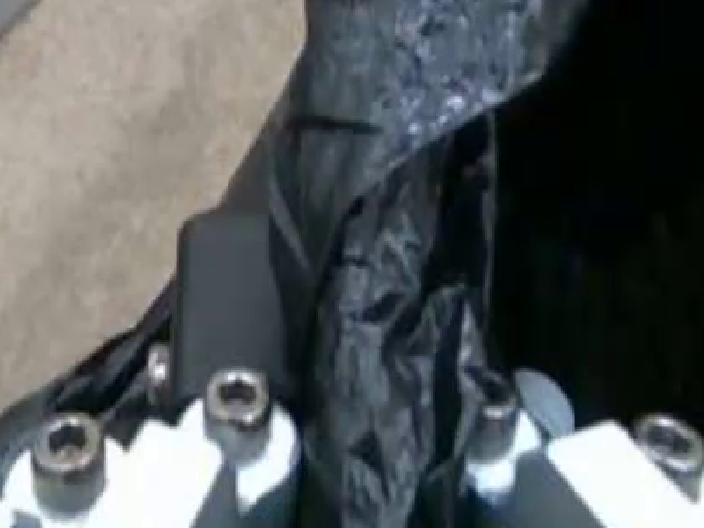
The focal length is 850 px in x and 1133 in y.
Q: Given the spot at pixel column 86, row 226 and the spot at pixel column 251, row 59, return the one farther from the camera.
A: the spot at pixel column 251, row 59
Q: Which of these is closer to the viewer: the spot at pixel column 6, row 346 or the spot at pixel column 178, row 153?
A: the spot at pixel column 6, row 346
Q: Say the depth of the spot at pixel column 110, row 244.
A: 58.3 cm
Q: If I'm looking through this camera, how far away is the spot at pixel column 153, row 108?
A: 66.0 cm
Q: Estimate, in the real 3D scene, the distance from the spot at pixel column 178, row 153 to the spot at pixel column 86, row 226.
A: 9.0 cm
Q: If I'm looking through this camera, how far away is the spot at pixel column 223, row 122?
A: 66.9 cm
